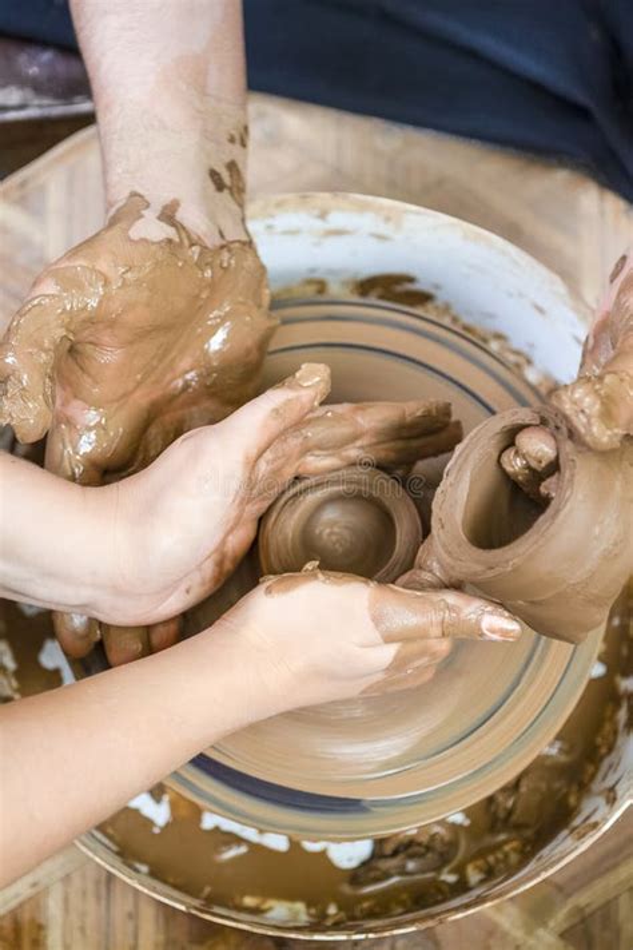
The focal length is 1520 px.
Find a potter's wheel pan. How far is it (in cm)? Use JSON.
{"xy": [421, 361], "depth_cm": 93.0}
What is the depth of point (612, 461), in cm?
70.8
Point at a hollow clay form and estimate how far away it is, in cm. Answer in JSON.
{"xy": [342, 525], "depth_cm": 85.6}
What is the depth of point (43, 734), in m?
0.715
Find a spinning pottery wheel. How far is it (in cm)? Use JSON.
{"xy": [465, 690], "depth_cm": 85.5}
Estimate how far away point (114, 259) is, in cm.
82.2
